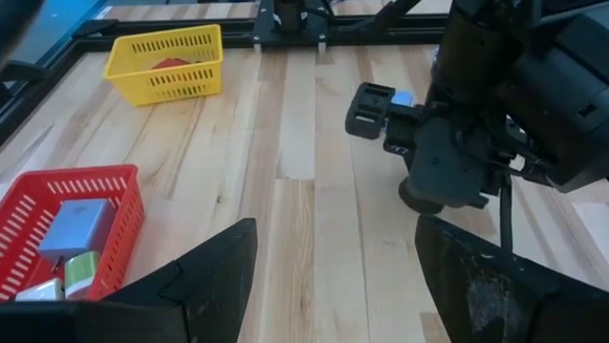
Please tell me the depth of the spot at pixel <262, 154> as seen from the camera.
About 40.7 centimeters
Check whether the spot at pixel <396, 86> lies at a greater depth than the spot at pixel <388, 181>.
Yes
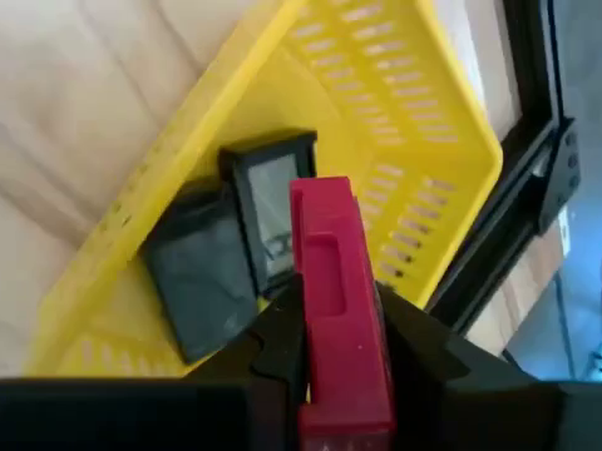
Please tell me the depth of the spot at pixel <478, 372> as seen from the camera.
About 6.1 centimeters
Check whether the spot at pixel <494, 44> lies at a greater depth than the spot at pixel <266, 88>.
Yes
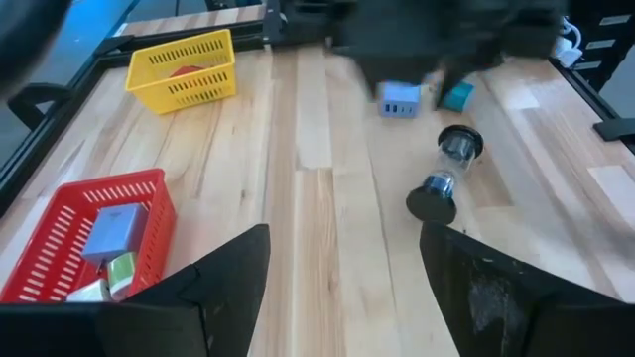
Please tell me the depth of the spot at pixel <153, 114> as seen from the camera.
About 48.1 centimeters
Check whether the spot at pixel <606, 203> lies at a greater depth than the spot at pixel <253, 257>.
Yes
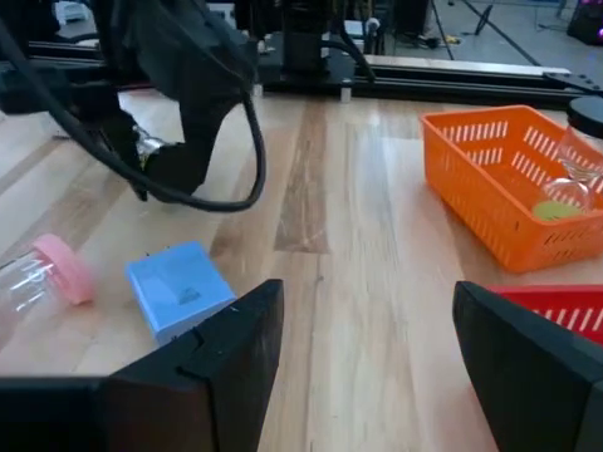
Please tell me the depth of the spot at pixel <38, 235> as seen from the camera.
About 29.9 centimeters
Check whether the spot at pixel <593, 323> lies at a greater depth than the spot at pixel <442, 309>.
No
